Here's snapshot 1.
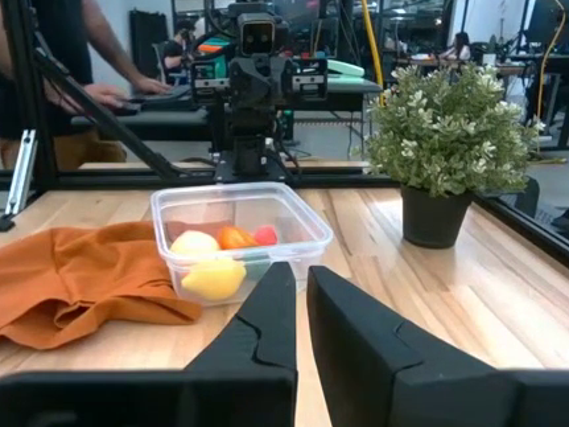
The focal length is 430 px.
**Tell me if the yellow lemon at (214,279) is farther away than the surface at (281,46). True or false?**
False.

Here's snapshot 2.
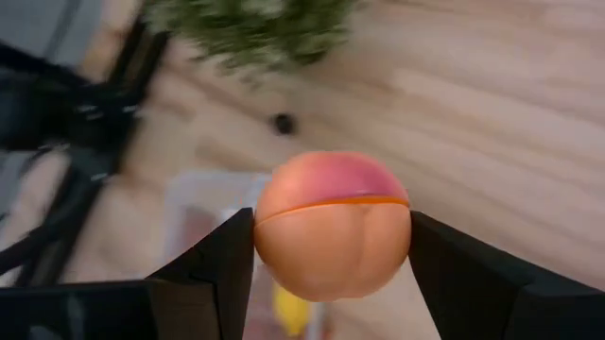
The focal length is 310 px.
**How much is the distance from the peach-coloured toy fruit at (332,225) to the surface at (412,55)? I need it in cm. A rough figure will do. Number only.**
30

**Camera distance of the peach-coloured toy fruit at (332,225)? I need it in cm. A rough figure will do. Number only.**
8

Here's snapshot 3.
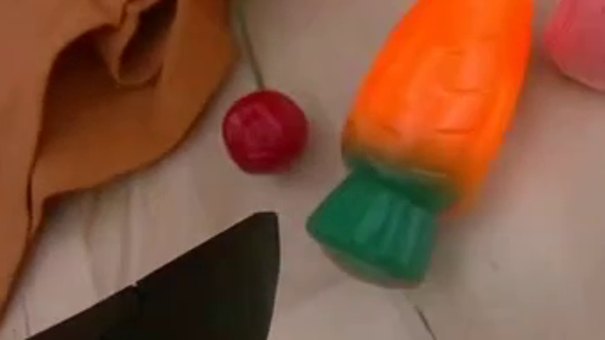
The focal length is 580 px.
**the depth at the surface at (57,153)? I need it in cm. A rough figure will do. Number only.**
20

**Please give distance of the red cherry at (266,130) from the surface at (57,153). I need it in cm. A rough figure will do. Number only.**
8

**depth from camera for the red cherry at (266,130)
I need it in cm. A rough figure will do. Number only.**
17

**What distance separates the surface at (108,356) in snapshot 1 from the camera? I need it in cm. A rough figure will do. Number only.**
34

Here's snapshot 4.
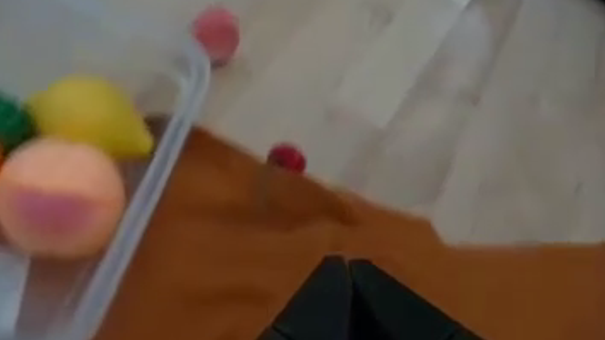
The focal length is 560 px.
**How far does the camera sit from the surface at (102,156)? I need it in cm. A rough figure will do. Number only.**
25

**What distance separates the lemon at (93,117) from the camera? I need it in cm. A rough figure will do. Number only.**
26

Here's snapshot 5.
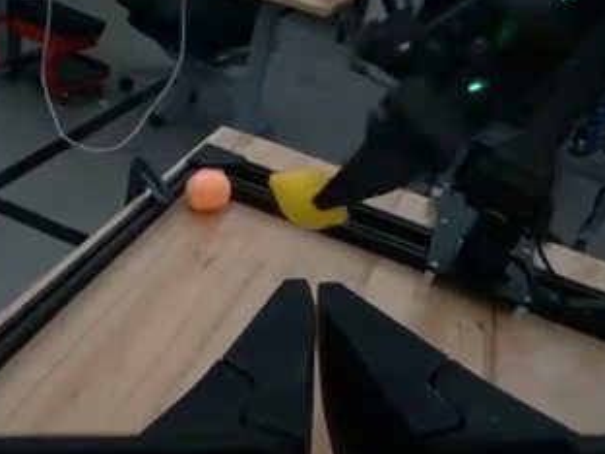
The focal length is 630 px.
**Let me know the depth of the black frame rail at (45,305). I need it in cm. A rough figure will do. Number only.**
55

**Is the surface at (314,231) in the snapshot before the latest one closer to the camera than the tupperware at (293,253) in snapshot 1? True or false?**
True.

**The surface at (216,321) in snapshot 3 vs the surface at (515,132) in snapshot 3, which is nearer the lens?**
surface at (216,321) in snapshot 3

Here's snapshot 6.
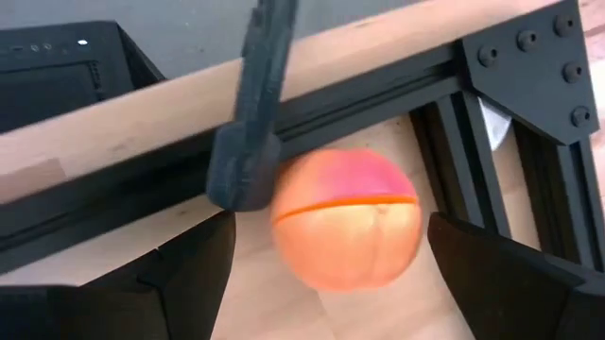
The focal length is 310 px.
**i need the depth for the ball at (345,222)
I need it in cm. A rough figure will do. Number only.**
10

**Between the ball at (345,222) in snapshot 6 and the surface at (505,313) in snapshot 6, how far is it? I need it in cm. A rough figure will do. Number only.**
5

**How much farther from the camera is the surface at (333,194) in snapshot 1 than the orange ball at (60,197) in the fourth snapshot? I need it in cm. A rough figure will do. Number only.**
50

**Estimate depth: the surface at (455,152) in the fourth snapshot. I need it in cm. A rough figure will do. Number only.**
39

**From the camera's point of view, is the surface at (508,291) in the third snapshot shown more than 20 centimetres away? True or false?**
False.

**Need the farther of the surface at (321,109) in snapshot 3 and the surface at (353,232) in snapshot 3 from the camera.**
surface at (321,109) in snapshot 3

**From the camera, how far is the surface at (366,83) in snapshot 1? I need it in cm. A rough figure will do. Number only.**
103

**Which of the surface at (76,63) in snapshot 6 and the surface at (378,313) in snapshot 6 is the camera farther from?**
surface at (76,63) in snapshot 6

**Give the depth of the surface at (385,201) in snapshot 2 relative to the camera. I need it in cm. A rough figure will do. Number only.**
9

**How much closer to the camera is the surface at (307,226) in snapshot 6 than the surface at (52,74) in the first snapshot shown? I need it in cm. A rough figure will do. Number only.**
54

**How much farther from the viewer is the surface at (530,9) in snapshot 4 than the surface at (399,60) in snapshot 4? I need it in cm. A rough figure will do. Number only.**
11

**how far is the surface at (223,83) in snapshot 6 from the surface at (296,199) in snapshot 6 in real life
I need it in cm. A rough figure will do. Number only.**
6

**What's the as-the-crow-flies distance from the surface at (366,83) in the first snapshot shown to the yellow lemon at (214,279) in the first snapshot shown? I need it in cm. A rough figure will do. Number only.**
78

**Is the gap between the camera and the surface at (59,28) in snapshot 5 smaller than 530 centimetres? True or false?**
True.

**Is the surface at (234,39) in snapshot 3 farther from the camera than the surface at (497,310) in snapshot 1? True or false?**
False.

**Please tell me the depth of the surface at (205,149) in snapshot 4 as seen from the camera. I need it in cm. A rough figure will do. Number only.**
30

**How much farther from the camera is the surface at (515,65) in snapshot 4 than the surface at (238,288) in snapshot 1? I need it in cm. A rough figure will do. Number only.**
7

